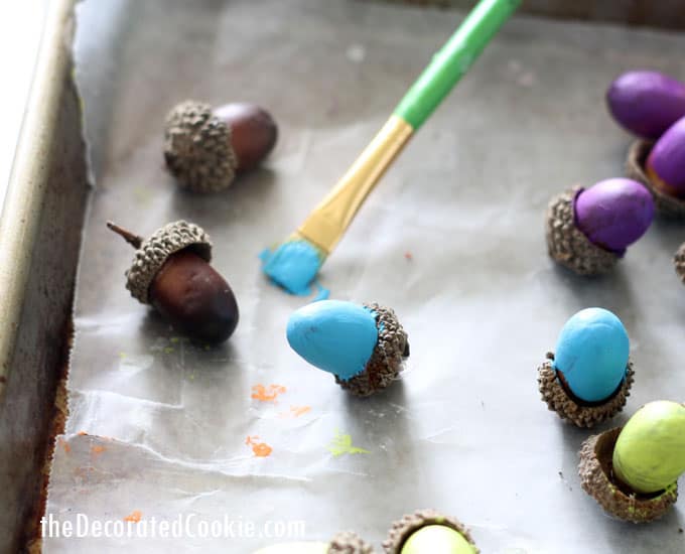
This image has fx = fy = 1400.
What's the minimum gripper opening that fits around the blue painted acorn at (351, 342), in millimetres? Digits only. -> 16
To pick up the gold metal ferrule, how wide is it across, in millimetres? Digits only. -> 7
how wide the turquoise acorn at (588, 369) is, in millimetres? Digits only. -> 17
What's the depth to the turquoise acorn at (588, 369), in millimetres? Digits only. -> 274
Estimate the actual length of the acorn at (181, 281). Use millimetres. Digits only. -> 34
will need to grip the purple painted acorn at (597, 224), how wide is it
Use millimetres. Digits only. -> 18
